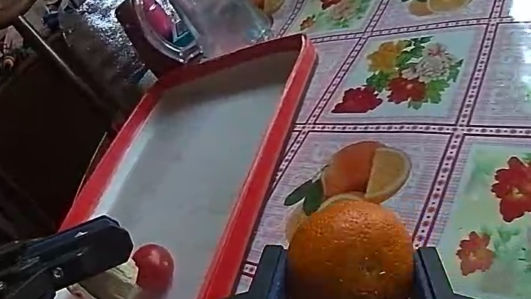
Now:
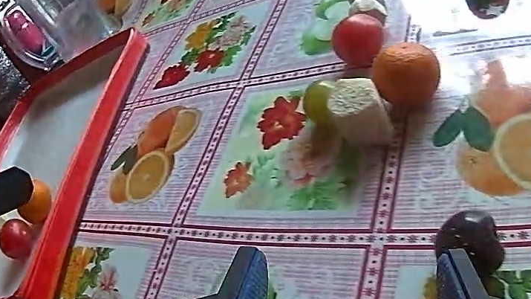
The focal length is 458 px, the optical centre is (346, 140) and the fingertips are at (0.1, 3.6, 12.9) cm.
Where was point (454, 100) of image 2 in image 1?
out of view
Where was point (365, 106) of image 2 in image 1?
out of view
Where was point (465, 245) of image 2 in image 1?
out of view
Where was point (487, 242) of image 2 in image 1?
out of view
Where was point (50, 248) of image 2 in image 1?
[214, 292]
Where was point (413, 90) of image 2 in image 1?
out of view
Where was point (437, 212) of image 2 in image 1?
out of view
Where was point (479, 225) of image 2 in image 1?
out of view
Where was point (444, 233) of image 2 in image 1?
out of view
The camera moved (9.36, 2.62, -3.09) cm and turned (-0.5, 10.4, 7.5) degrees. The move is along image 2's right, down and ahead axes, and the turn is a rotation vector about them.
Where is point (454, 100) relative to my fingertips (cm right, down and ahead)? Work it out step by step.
In image 1: out of view, so can't triangulate
Estimated depth: about 23.8 cm
Right of the camera = (x - centre x) * depth / focal length = (454 - 346) * 23.8 / 458 = 5.6 cm
Down from the camera = (y - centre y) * depth / focal length = (100 - 140) * 23.8 / 458 = -2.1 cm
From the fingertips = (right, down, depth) - fingertips = (5.6, -2.1, 23.8) - (0.1, 3.6, 12.9) = (5.5, -5.7, 10.9) cm
Between the fingers? no
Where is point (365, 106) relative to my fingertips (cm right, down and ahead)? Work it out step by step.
In image 1: out of view, so can't triangulate
Estimated depth: about 21.7 cm
Right of the camera = (x - centre x) * depth / focal length = (365 - 346) * 21.7 / 458 = 0.9 cm
Down from the camera = (y - centre y) * depth / focal length = (106 - 140) * 21.7 / 458 = -1.6 cm
From the fingertips = (right, down, depth) - fingertips = (0.9, -1.6, 21.7) - (0.1, 3.6, 12.9) = (0.8, -5.2, 8.8) cm
Between the fingers? no
